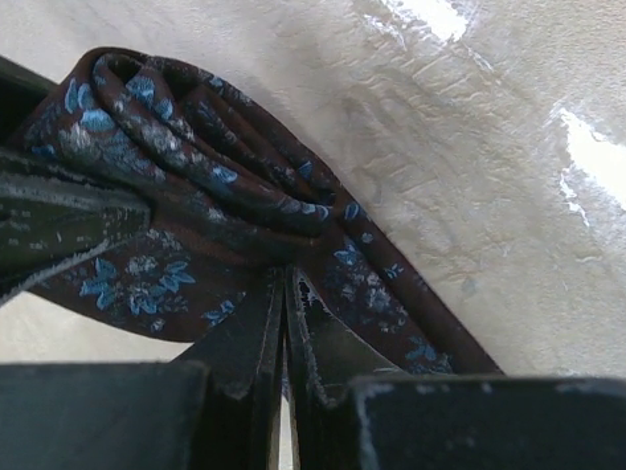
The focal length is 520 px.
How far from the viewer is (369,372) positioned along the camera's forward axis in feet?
0.261

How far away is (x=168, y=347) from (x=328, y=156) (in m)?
0.103

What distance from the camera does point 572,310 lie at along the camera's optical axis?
0.158 m

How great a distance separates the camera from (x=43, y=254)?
0.353 ft

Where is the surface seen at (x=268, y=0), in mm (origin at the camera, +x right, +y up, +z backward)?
(-15, 79, -171)

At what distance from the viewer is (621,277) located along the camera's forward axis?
5.98 inches

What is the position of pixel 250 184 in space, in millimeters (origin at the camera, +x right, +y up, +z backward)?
(-14, 12, -120)

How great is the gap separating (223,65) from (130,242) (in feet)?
0.267

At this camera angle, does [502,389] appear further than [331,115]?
No

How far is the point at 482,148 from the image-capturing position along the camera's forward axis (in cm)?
15.8

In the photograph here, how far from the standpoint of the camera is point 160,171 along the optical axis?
4.26 inches

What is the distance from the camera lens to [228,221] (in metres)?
0.122

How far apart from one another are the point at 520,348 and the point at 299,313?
3.52 inches

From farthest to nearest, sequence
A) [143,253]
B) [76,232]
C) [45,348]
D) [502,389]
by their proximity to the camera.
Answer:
[45,348], [143,253], [76,232], [502,389]

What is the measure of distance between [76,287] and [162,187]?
4.5cm

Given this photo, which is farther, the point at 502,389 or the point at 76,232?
the point at 76,232

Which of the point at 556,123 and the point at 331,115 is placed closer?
the point at 556,123

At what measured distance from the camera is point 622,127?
5.70 inches

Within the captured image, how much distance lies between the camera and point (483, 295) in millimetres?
166

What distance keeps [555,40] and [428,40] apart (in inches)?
1.38

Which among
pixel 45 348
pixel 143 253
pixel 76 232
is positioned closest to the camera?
pixel 76 232

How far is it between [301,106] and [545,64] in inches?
2.95

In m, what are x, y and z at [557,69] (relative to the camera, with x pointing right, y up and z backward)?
(0.069, 0.047, -0.147)
